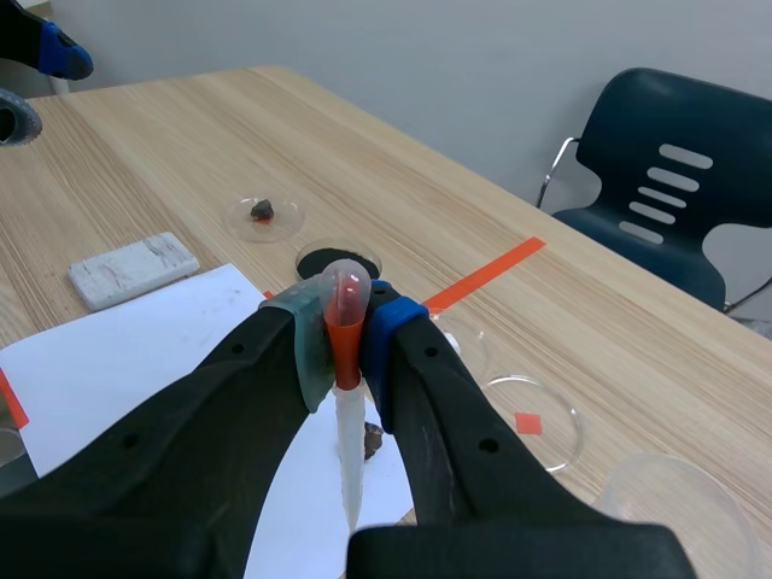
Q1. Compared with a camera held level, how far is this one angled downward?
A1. Around 42°.

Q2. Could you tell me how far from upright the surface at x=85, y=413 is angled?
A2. Around 90°.

